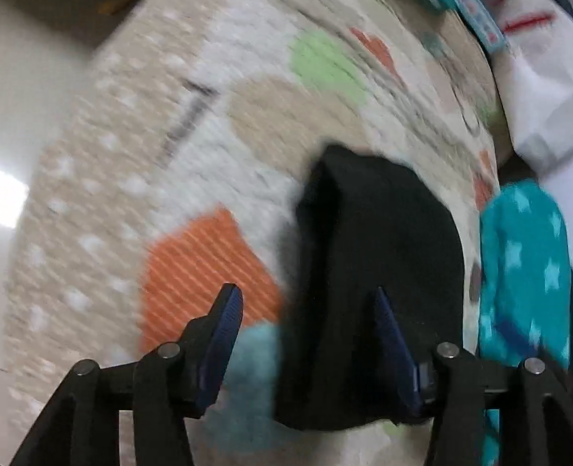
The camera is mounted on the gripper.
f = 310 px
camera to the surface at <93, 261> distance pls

13.9 cm

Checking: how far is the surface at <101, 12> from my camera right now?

40.2 cm

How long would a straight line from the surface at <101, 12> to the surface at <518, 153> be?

95.8 cm

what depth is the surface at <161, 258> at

15.1 cm

